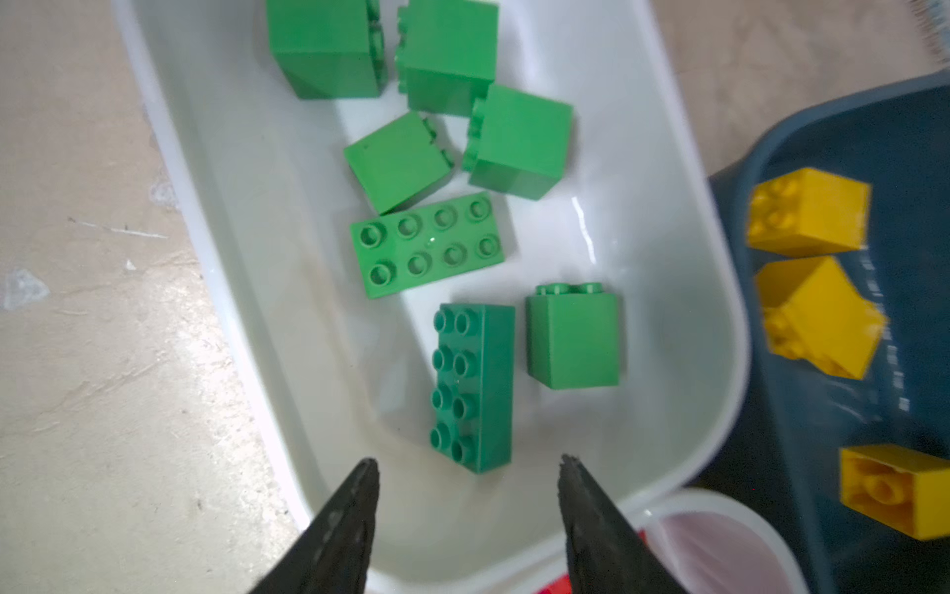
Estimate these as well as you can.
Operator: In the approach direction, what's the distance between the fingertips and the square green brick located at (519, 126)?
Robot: The square green brick located at (519, 126) is 0.099 meters ahead.
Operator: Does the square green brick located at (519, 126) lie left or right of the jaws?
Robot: Right, judging by the image.
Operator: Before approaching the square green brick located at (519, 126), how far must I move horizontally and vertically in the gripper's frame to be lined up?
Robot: The alignment correction needed for the square green brick located at (519, 126) in gripper coordinates is 0.024 meters to the right and 0.082 meters up.
